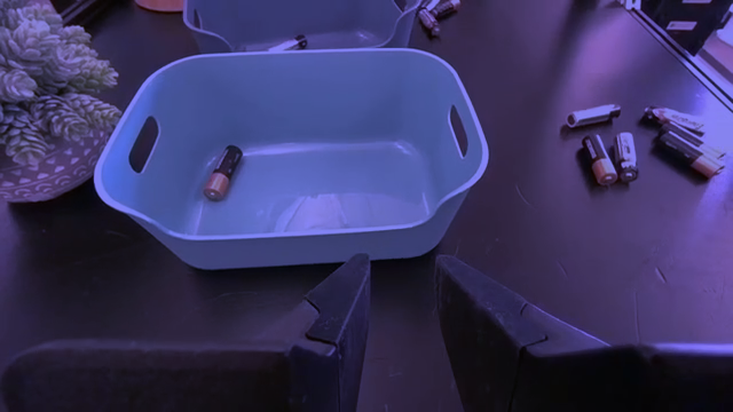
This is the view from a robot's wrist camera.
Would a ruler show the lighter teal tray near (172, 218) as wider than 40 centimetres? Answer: no
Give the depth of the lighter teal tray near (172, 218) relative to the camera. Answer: 24.2 centimetres
